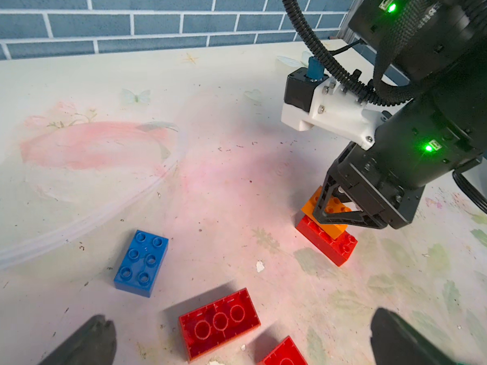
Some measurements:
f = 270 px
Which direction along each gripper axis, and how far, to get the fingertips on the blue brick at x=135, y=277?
9 cm left, 10 cm down and 11 cm forward
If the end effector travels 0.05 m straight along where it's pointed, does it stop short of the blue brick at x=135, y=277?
yes
